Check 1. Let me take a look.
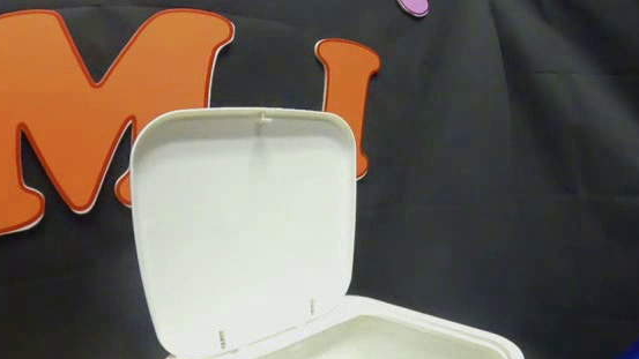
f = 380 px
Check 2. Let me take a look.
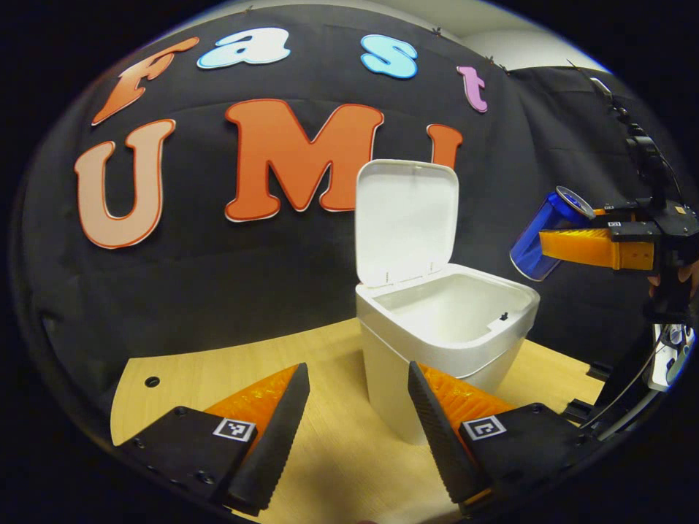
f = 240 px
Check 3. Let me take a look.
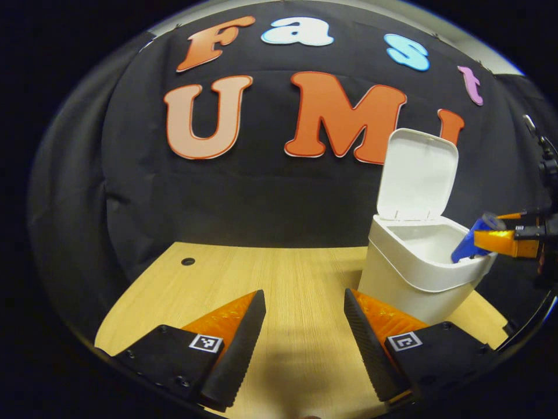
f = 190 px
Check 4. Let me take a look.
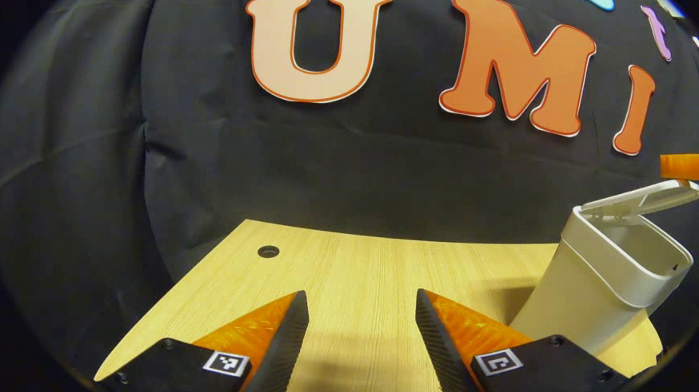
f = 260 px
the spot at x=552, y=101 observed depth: 371 mm.
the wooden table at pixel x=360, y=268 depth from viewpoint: 531 mm.
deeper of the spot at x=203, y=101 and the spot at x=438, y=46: The spot at x=203, y=101.
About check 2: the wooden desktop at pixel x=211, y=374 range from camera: 427 mm.
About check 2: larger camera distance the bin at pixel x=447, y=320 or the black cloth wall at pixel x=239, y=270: The black cloth wall.
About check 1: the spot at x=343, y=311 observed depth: 311 mm.
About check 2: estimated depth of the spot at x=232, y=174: 391 mm.
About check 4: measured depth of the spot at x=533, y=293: 309 mm.
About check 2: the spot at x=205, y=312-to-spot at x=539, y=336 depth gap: 143 mm.
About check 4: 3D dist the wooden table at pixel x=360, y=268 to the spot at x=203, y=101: 549 mm.
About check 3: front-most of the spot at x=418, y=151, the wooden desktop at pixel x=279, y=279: The spot at x=418, y=151.
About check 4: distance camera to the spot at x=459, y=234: 591 mm.
